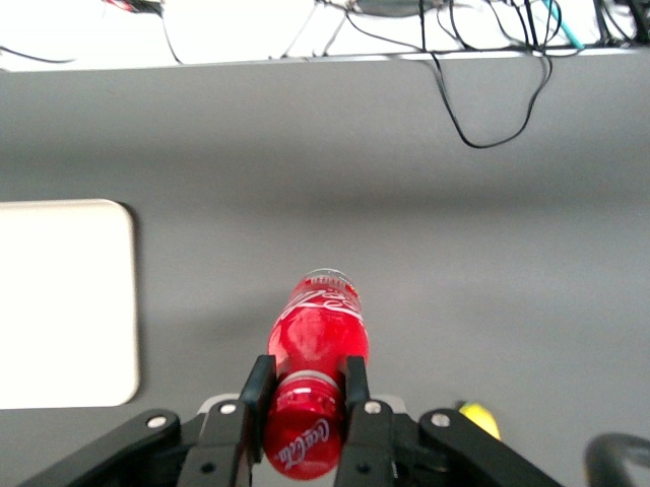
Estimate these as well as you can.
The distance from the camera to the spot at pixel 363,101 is 50.2 cm.
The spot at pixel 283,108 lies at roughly 50.3 cm from the camera.
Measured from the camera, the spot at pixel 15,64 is 51.1 cm away.
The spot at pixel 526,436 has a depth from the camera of 50.2 cm.
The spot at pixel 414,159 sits 50.2 cm from the camera.
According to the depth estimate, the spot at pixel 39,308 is 50.5 cm from the camera.
